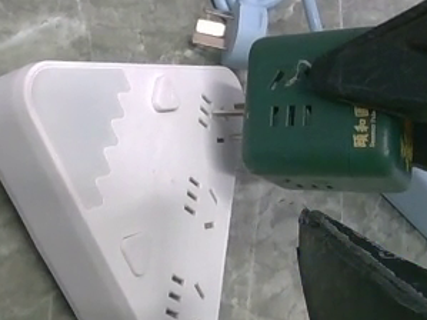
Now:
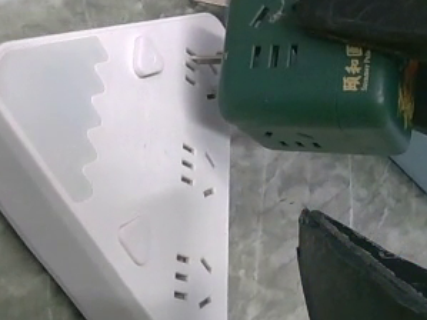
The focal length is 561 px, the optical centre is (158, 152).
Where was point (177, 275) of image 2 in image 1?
[171, 294]
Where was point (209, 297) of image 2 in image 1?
out of view
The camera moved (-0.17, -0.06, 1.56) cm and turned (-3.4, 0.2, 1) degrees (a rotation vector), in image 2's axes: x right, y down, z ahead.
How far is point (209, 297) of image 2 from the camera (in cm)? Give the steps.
In image 1: out of view, so can't triangulate
Estimated depth ≈ 19.7 cm
